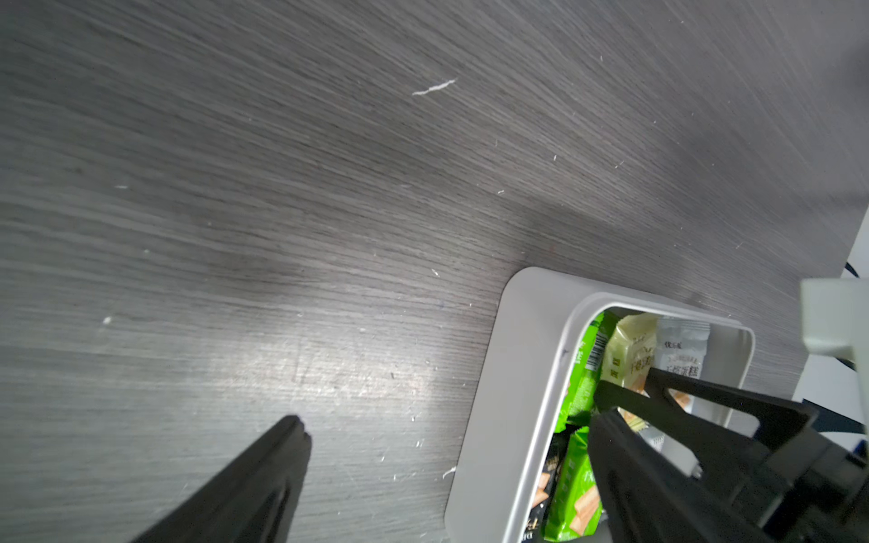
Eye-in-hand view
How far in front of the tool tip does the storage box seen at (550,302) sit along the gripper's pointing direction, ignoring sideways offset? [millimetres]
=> 69 millimetres
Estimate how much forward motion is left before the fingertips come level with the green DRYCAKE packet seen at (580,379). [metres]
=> 0.075 metres
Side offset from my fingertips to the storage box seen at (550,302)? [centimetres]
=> Right 5.8 centimetres
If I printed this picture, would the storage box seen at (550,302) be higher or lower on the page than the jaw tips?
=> Higher
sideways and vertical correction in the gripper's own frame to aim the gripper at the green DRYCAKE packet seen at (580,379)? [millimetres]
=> Right 89 millimetres and down 56 millimetres
